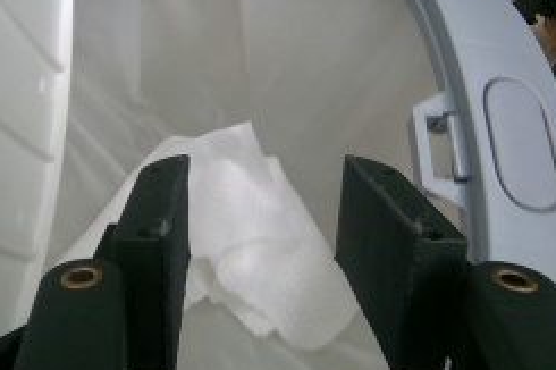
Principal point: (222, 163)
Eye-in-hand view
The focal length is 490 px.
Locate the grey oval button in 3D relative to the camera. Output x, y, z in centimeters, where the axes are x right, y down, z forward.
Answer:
(8.7, -0.2, 14.0)
